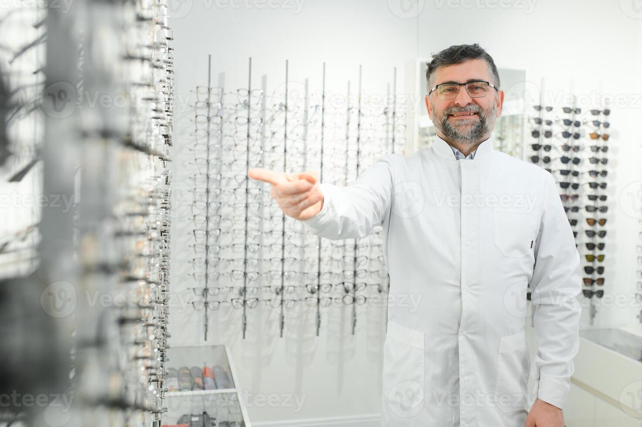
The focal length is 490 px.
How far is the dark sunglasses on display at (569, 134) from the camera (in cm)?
403.5
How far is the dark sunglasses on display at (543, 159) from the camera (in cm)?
398.2
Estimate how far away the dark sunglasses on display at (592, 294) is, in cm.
412.5
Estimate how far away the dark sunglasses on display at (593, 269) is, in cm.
410.9
